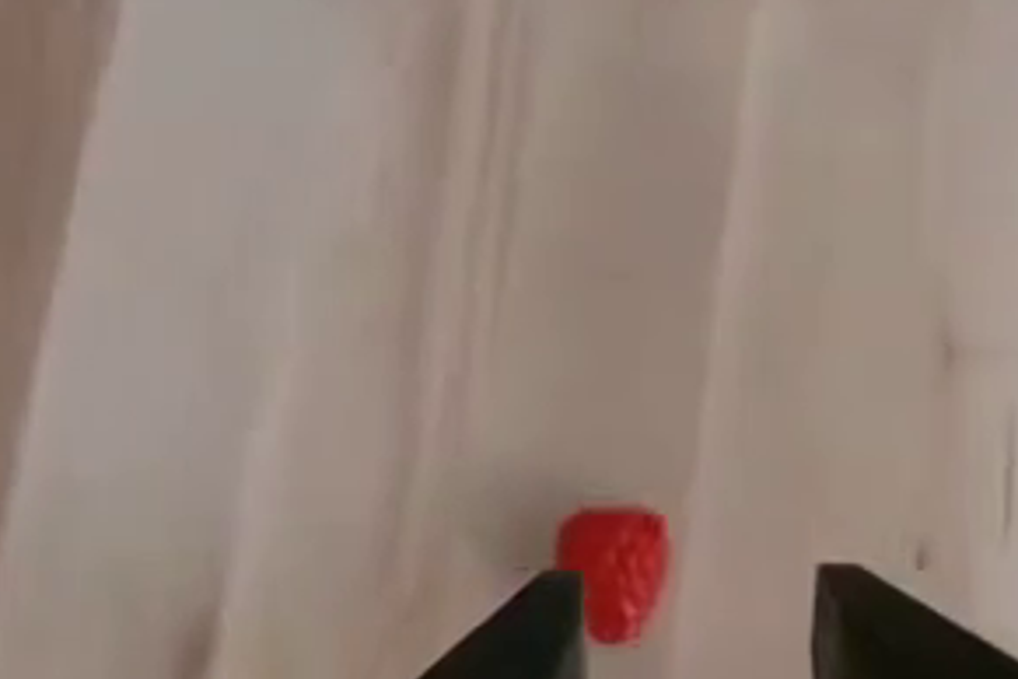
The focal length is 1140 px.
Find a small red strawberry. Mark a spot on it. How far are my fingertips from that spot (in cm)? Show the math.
Where the fingertips would meet: pixel (717, 612), depth ≈ 10.9 cm
Small red strawberry: pixel (613, 568), depth ≈ 22.1 cm
Ahead = object depth - fingertip depth = 22.1 - 10.9 = 11.2 cm
Right of the fingertips ≈ -0.9 cm
Down from the fingertips ≈ 1.1 cm
Total distance = √(ahead² + right² + down²) = √(11.2² + (-0.9)² + 1.1²) = 11.3 cm
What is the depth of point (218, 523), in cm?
22.7
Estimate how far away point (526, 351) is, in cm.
24.2
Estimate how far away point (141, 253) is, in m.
0.231
